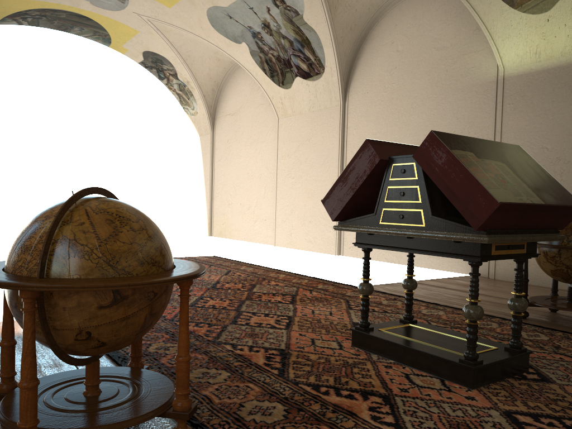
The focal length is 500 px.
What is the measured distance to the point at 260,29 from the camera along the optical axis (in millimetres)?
14107

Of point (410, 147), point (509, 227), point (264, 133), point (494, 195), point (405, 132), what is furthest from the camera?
point (264, 133)

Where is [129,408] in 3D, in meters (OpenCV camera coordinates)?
(-0.85, 1.00, 2.70)

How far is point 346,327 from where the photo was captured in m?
5.55

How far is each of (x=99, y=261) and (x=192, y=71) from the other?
17254mm

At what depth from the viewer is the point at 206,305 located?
21.2 ft

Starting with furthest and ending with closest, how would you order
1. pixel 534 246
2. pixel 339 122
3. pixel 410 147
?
1. pixel 339 122
2. pixel 410 147
3. pixel 534 246

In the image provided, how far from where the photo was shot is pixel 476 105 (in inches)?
410

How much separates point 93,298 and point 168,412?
31.6 inches

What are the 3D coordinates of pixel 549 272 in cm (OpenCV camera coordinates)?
(331, 61, 621)

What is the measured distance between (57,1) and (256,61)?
254 inches

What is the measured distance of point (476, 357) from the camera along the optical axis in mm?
3764

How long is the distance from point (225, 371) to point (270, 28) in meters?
11.9

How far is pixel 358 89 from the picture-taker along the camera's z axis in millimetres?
13300

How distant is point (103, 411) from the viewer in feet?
8.69

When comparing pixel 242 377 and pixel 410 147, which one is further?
pixel 410 147

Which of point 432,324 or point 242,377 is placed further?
point 432,324

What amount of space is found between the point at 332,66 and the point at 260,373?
11.0 metres

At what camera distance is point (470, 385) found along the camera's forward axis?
3.73 meters

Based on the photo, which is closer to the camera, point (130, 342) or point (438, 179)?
point (130, 342)

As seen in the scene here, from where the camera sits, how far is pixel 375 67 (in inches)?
504

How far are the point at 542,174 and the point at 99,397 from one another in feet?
12.3

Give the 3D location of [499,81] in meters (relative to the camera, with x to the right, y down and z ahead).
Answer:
(4.27, -2.85, 9.91)
